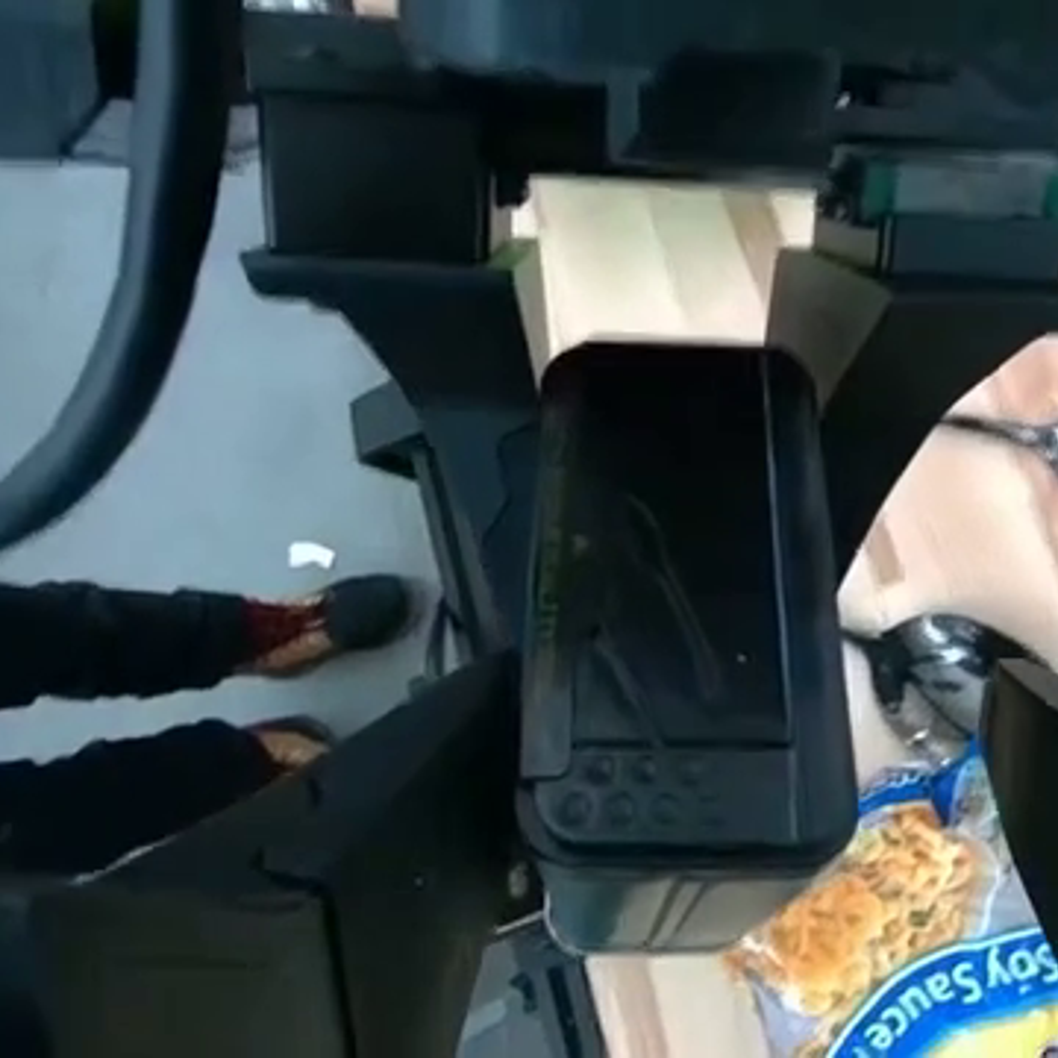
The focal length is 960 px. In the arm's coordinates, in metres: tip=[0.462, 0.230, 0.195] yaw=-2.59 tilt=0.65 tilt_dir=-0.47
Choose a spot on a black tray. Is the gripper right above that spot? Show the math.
Black tray: pixel (677, 615)
Going straight down, the gripper lands at: (763, 696)
Gap right in the picture ~ -0.002 m
Gap up in the picture ~ 0.007 m
Picture right, in the arm's axes = (cos(yaw), sin(yaw)) = (cos(-2.59), sin(-2.59)) = (-0.852, -0.524)
Picture up, in the arm's axes = (-sin(yaw), cos(yaw)) = (0.524, -0.852)
Move = gap right * picture right + gap up * picture up = -0.002 * (-0.852, -0.524) + 0.007 * (0.524, -0.852) = (0.005, -0.005) m
Target = tip + move = (0.462, 0.230) + (0.005, -0.005) = (0.467, 0.225) m
Distance to move = sqrt(0.005**2 + (-0.005)**2) = 0.007 m
Lined up (within 0.02 m)? 0.007 < 0.02, so yes
